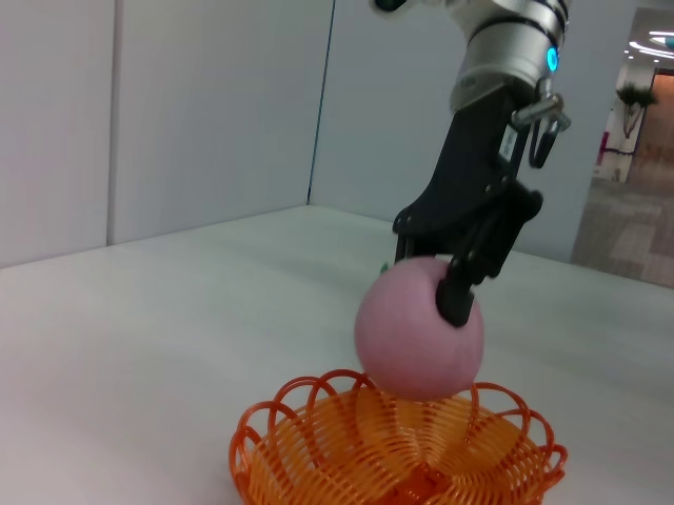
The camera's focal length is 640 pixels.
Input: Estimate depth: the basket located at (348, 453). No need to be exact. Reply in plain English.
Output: 12 inches.
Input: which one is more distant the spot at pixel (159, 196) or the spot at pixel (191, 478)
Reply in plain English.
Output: The spot at pixel (159, 196) sits farther back.
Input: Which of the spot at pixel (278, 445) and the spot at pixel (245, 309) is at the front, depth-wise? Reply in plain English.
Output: The spot at pixel (278, 445) is in front.
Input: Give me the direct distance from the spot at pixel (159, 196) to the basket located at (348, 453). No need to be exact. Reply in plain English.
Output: 16 inches
